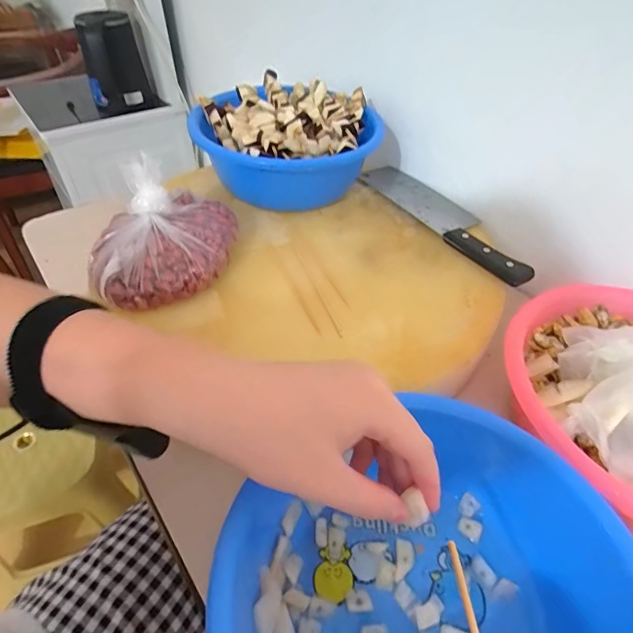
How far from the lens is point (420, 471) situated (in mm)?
211

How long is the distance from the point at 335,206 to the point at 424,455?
367 millimetres

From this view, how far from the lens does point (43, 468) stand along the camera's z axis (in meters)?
0.740

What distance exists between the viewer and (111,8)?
88.3 cm

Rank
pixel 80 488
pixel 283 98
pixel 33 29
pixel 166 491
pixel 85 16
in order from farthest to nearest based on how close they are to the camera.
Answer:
pixel 33 29
pixel 85 16
pixel 80 488
pixel 283 98
pixel 166 491

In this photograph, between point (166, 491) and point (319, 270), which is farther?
point (319, 270)

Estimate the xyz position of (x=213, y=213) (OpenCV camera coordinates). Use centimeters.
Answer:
(-10.3, -10.3, 42.0)

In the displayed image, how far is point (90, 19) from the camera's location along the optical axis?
0.874 metres

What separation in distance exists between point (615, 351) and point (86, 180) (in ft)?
3.521

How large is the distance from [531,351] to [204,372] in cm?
28.9

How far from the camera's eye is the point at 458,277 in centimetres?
41.9

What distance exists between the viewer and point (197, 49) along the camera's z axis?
1.094 meters

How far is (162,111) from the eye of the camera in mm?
979

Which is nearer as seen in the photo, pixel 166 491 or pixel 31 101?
pixel 166 491

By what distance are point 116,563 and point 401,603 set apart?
30.1cm

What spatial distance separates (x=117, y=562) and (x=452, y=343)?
389 mm

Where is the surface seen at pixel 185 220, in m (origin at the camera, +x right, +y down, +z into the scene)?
(-0.124, -0.091, 0.398)

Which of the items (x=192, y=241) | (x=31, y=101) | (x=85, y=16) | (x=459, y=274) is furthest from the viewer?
(x=31, y=101)

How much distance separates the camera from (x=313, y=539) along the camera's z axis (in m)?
0.288

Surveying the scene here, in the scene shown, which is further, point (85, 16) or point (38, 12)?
point (38, 12)

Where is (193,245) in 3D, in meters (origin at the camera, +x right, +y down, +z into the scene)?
(-0.112, -0.065, 0.382)

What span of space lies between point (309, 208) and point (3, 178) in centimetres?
135.1

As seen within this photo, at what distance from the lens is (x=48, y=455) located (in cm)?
74.3
